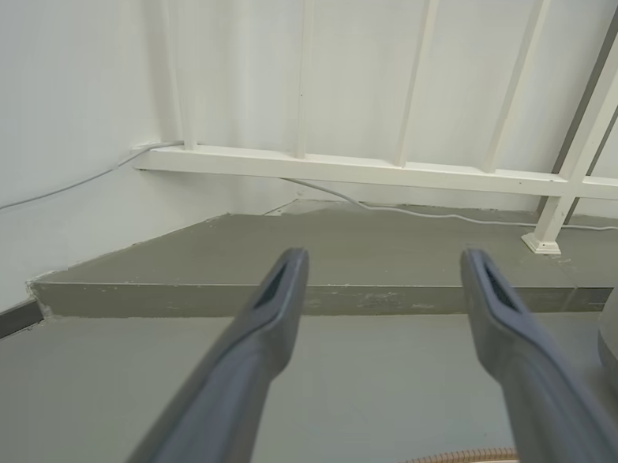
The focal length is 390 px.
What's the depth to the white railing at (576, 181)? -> 73.5 centimeters
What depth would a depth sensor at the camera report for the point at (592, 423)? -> 5.5 centimeters
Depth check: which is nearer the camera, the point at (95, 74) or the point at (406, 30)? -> the point at (95, 74)
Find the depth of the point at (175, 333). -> 68.8 centimeters
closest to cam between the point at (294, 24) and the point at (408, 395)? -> the point at (408, 395)
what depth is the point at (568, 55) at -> 72.9 centimeters
